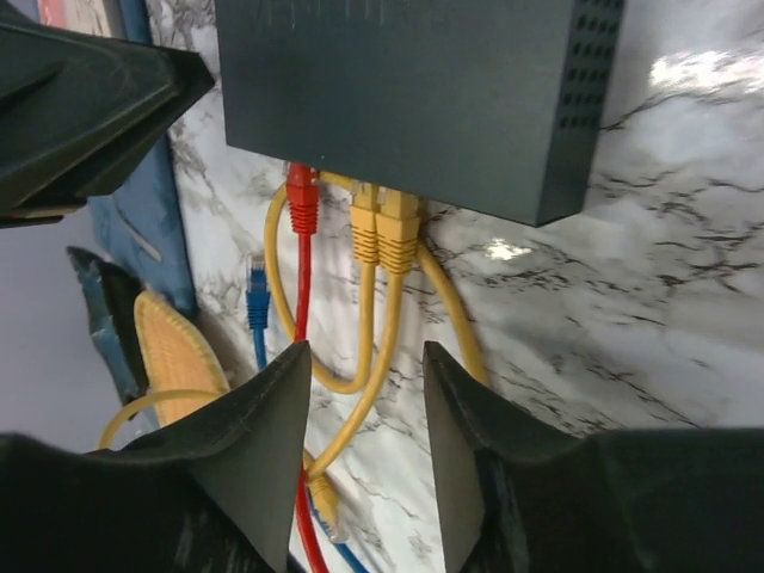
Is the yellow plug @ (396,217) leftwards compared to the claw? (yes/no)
no
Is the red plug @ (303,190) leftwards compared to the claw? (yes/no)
yes
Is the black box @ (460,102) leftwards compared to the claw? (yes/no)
no
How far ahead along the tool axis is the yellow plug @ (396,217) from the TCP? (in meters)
0.039 m forward.
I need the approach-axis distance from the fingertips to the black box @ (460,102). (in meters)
0.029 m forward.
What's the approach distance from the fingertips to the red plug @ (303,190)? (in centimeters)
7.7 cm from the fingertips.
